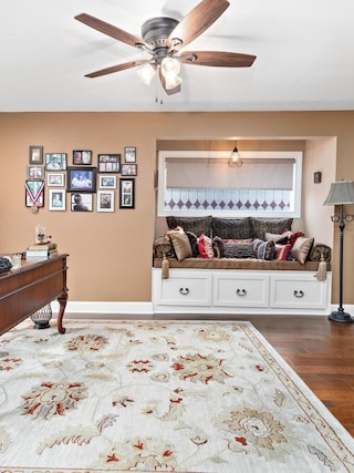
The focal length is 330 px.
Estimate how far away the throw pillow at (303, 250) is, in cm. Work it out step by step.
Edge pixels: (311, 237), (299, 263)
Actual size ≈ 34.4 cm
Size in pixels = √((311 − 299)² + (263 − 237)²) = 29 px
Distance from the camera = focal length × actual size ÷ size in pixels = 330 × 34.4 ÷ 29 = 391.4 cm
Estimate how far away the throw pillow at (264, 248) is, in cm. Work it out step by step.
Edge pixels: (253, 249), (275, 249)
Actual size ≈ 27.2 cm
Size in pixels = 275 − 253 = 22 px
Distance from the camera = focal length × actual size ÷ size in pixels = 330 × 27.2 ÷ 22 = 408.0 cm
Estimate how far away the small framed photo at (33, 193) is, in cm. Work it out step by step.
Edge pixels: (35, 179), (35, 206)
Actual size ≈ 33.1 cm
Size in pixels = 206 − 179 = 27 px
Distance from the camera = focal length × actual size ÷ size in pixels = 330 × 33.1 ÷ 27 = 404.6 cm
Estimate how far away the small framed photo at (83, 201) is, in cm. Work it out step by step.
Edge pixels: (70, 202), (93, 202)
Actual size ≈ 27.6 cm
Size in pixels = 93 − 70 = 23 px
Distance from the camera = focal length × actual size ÷ size in pixels = 330 × 27.6 ÷ 23 = 396.0 cm
